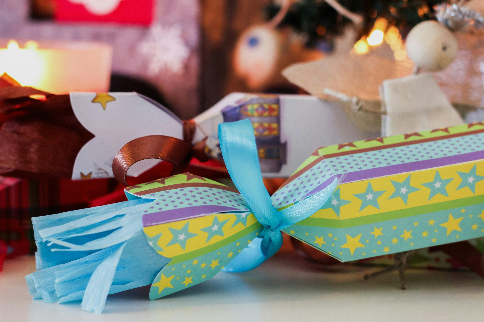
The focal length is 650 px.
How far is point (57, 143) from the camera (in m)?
0.32
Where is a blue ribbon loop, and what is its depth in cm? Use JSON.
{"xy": [259, 194], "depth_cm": 27.9}
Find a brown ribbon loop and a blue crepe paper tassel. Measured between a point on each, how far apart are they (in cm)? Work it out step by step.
Brown ribbon loop: pixel (160, 151), depth ≈ 30.4 cm
Blue crepe paper tassel: pixel (92, 254), depth ≈ 27.2 cm
Gap across the image ≈ 5.0 cm
Depth gap = 30.4 − 27.2 = 3.2 cm
Total distance = √(gap across the image² + depth gap²) = √(5.0² + 3.2²) = 5.9 cm
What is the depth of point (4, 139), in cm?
31.4
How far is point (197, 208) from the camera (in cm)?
27.0
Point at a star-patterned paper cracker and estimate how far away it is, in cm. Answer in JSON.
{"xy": [193, 228], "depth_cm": 26.7}
